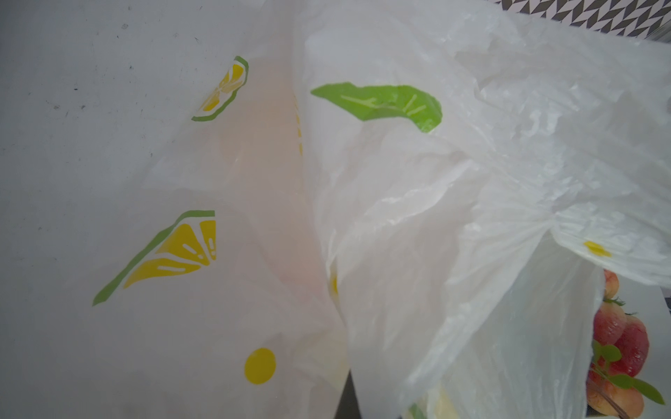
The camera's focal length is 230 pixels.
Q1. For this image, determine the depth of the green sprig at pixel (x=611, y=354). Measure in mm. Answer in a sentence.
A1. It's 256 mm away.

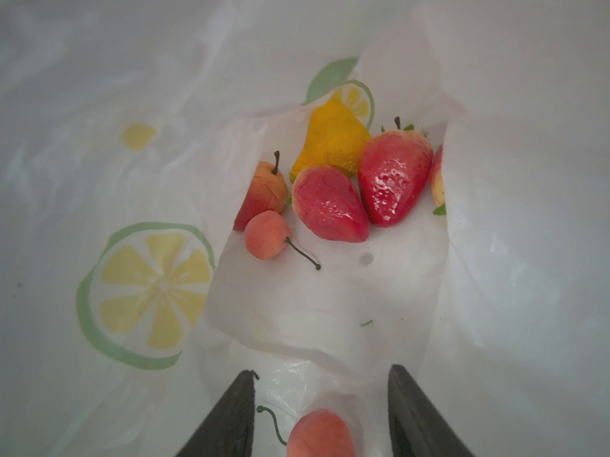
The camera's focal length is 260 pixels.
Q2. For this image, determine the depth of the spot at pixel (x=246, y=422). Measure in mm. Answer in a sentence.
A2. It's 79 mm away.

